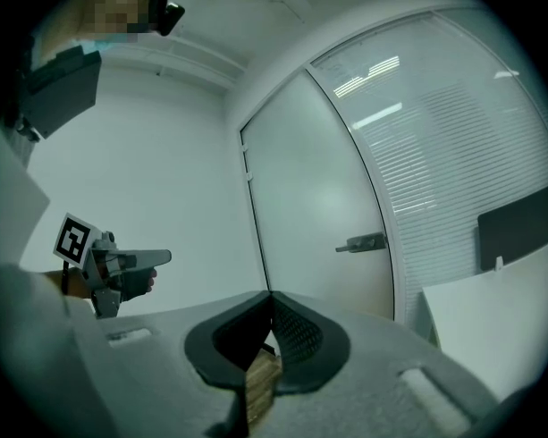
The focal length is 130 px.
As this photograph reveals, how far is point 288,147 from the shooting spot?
2.814 ft

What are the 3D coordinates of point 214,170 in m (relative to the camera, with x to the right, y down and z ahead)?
(-0.573, -0.475, 1.206)

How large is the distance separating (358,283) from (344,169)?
1.922ft

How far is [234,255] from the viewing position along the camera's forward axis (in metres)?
1.093

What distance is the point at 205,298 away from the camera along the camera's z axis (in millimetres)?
834

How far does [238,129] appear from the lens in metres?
1.242

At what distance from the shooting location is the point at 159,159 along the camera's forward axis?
87.8cm

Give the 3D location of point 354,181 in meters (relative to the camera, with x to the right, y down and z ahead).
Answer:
(0.393, -0.182, 0.589)

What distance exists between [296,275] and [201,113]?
199.0 cm

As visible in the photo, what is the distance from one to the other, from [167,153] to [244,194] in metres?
0.798

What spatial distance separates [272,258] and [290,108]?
113.6 centimetres

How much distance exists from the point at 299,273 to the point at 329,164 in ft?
2.219

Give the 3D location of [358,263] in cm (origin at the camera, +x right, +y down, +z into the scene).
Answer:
(41.4, 21.7, 58.1)

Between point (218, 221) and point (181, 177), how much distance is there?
493 mm

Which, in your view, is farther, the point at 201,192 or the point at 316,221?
the point at 201,192

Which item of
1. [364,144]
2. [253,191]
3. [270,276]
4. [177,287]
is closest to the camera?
[364,144]

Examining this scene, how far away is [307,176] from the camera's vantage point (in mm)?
770

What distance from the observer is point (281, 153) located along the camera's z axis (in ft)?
2.955

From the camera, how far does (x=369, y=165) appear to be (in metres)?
0.526

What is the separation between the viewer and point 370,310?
0.516 meters

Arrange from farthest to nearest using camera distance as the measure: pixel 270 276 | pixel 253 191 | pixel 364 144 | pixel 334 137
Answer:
pixel 253 191, pixel 270 276, pixel 334 137, pixel 364 144

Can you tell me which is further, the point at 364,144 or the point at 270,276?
the point at 270,276

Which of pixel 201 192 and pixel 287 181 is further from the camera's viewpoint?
pixel 201 192
